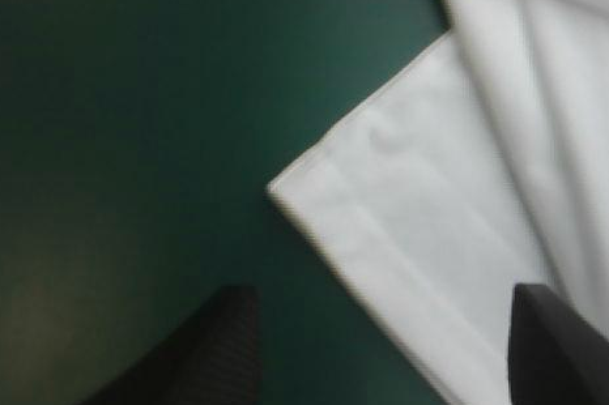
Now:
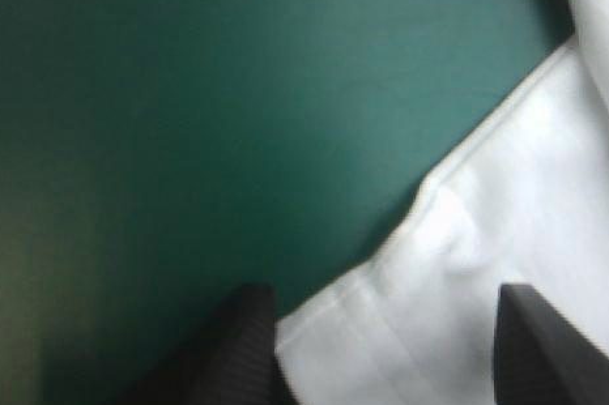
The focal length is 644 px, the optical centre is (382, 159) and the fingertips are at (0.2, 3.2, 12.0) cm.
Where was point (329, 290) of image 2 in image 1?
[300, 158]
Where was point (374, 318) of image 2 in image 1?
[329, 168]
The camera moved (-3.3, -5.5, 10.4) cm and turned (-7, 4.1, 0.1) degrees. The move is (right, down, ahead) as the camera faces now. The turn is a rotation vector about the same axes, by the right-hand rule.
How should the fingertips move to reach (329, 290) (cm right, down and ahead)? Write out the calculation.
In image 1: (300, 158)
Lens distortion: small
Without the rotation = (300, 158) rotated by (7, -4.1, -0.1) degrees = (252, 79)
Parallax in y = 79 − 290 = -211 px
Pixels from centre = 79 − 159 = -80 px
Depth = (focal length × move down − pixels from centre × move ahead) / parallax = (644 × (-5.5) − (-80) × 10.4) / (-211) = (-3542 − (-832)) / (-211) = -2710 / (-211) = 12.8 cm
Right of the camera = (x − centre x) × depth / focal length = (329 − 382) × 12.8 / 644 = -1.1 cm
Down from the camera = (y − centre y) × depth / focal length = (290 − 159) × 12.8 / 644 = 2.6 cm
Offset = (right, down, depth) − fingertips = (-1.1, 2.6, 12.8) − (0.2, 3.2, 12.0) = (-1.3, -0.6, 0.8) cm
Between the fingers? maybe
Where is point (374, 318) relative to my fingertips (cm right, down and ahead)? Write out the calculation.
In image 1: (329, 168)
Lens distortion: small
Without the rotation = (329, 168) rotated by (7, -4.1, -0.1) degrees = (282, 89)
Parallax in y = 89 − 318 = -229 px
Pixels from centre = 89 − 159 = -70 px
Depth = (focal length × move down − pixels from centre × move ahead) / parallax = (644 × (-5.5) − (-70) × 10.4) / (-229) = (-3542 − (-728)) / (-229) = -2814 / (-229) = 12.3 cm
Right of the camera = (x − centre x) × depth / focal length = (374 − 382) × 12.3 / 644 = -0.2 cm
Down from the camera = (y − centre y) × depth / focal length = (318 − 159) × 12.3 / 644 = 3.0 cm
Offset = (right, down, depth) − fingertips = (-0.2, 3.0, 12.3) − (0.2, 3.2, 12.0) = (-0.4, -0.2, 0.3) cm
Between the fingers? yes
